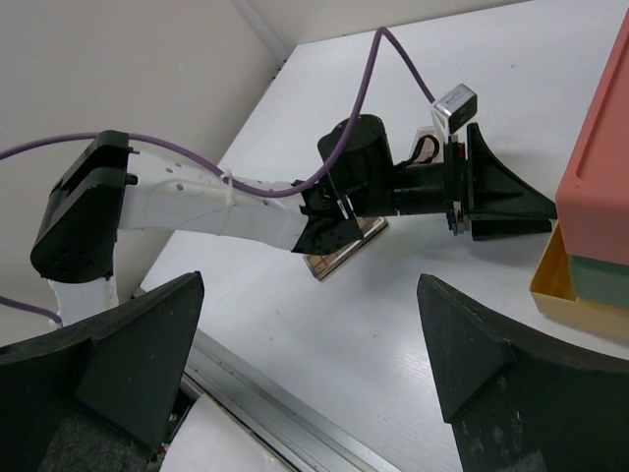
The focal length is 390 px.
### For this image, determine the depth of the point at (50, 178). Measure in meters.
0.711

### How much distance separates the camera from the point at (52, 151)? Measure in meters.
0.706

### Find the distance between the point at (192, 456) and the camera. Measure in meters.
0.507

### Quick one: depth of the point at (347, 304)? Measure in meters.
0.508

### How far does the camera sit from the point at (0, 172)? Measure in meters.
0.658

### Find the distance between the point at (369, 228) and the camera. Measure in meters.
0.542

